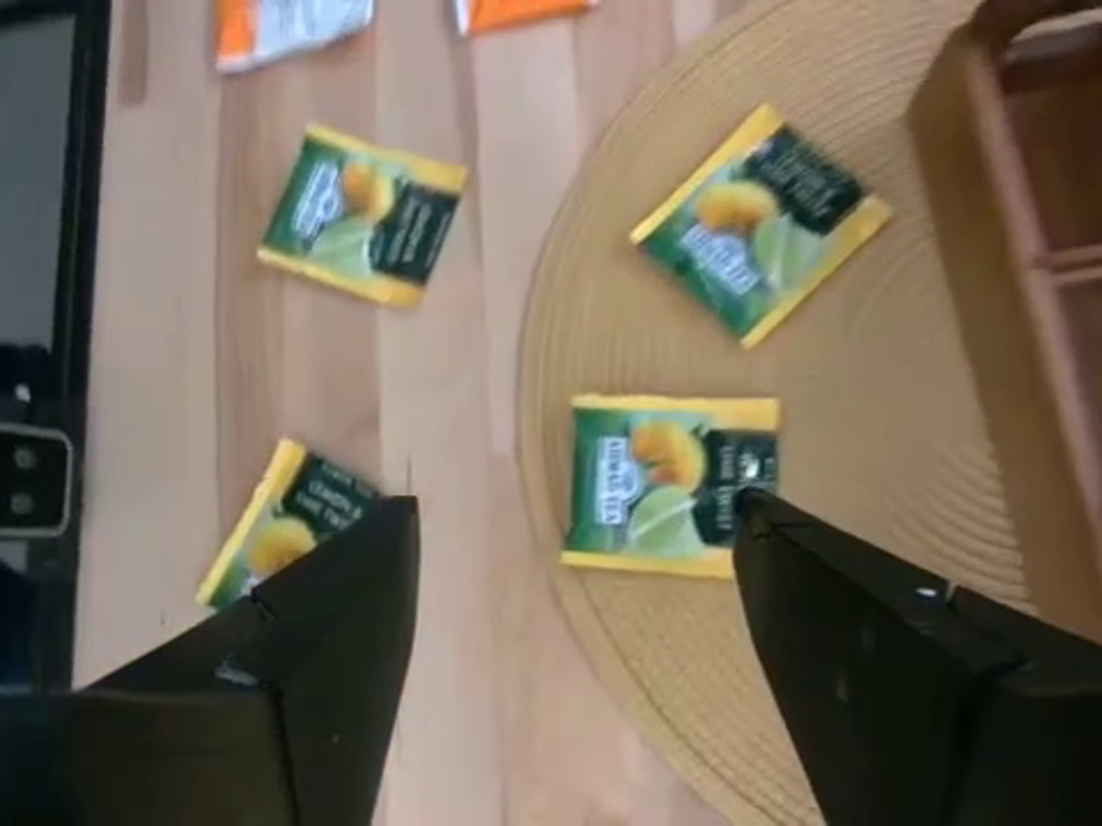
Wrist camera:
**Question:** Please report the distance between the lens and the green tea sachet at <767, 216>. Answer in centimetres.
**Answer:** 28.5

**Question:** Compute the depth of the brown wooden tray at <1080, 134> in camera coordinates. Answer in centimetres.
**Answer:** 26.4

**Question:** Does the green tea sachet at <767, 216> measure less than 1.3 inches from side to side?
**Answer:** no

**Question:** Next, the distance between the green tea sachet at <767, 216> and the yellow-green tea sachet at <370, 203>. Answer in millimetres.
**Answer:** 164

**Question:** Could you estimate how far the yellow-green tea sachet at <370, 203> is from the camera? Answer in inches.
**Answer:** 12.7

